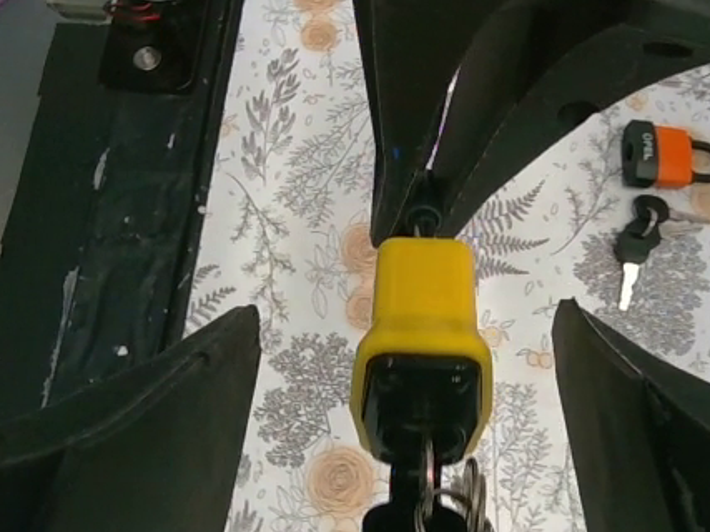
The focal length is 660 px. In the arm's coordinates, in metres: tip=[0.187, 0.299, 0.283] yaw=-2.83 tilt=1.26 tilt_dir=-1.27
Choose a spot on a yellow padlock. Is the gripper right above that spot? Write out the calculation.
Yellow padlock: pixel (424, 361)
Spot straight below the gripper: (406, 320)
Offset right in the image ≈ 0.003 m
Offset up in the image ≈ -0.013 m
Image right, in the arm's axes = (cos(yaw), sin(yaw)) = (cos(-2.83), sin(-2.83)) = (-0.952, -0.307)
Image up, in the arm's axes = (-sin(yaw), cos(yaw)) = (0.307, -0.952)
Move = offset right × image right + offset up × image up = 0.003 × (-0.952, -0.307) + (-0.013) × (0.307, -0.952) = (-0.007, 0.011) m
New position = tip + move = (0.187, 0.299) + (-0.007, 0.011) = (0.180, 0.310) m
Distance to move = √((-0.007)² + 0.011²) = 0.013 m
Lined up (within 0.02 m)? 0.013 < 0.02, so yes
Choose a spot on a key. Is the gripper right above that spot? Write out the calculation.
Key: pixel (639, 236)
Spot straight below the gripper: (406, 320)
Offset right in the image ≈ 0.161 m
Offset up in the image ≈ 0.125 m
Image right, in the arm's axes = (cos(yaw), sin(yaw)) = (cos(-2.83), sin(-2.83)) = (-0.952, -0.307)
Image up, in the arm's axes = (-sin(yaw), cos(yaw)) = (0.307, -0.952)
Move = offset right × image right + offset up × image up = 0.161 × (-0.952, -0.307) + 0.125 × (0.307, -0.952) = (-0.115, -0.168) m
New position = tip + move = (0.187, 0.299) + (-0.115, -0.168) = (0.072, 0.131) m
Distance to move = √((-0.115)² + (-0.168)²) = 0.204 m
Lined up (within 0.02 m)? 0.204 ≥ 0.02, so no
